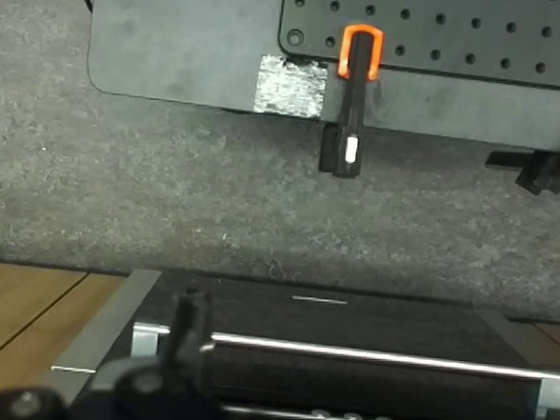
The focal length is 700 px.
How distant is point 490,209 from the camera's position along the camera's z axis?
1296 mm

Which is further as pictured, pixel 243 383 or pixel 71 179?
pixel 71 179

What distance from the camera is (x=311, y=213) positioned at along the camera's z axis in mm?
1299

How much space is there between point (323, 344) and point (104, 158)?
0.71 m

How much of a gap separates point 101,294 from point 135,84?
61.4cm

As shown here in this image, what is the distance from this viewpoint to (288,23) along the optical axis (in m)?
0.51

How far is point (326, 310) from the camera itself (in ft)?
3.10

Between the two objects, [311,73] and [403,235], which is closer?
[311,73]

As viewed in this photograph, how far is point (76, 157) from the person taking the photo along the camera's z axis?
1290mm

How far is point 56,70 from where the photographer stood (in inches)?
49.99

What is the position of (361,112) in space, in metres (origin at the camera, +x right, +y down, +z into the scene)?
(0.056, -0.068, 0.489)

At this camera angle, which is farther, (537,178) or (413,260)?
(413,260)

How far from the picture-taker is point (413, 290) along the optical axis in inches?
51.89

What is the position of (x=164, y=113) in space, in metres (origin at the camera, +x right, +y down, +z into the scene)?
(-0.212, -0.176, 1.277)

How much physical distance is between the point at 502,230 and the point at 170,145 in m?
0.63

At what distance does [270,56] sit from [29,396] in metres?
0.44

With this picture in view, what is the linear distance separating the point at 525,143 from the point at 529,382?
305 mm

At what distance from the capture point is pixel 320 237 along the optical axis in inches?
51.39

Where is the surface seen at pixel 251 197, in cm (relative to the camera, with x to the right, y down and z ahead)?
(-5.3, -2.3, 129.6)

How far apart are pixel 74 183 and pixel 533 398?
2.940ft

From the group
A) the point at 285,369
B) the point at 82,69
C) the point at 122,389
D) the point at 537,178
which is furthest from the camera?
the point at 82,69

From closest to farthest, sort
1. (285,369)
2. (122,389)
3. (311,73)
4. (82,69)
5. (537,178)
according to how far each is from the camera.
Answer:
(122,389) < (311,73) < (537,178) < (285,369) < (82,69)

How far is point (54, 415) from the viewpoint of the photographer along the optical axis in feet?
0.34
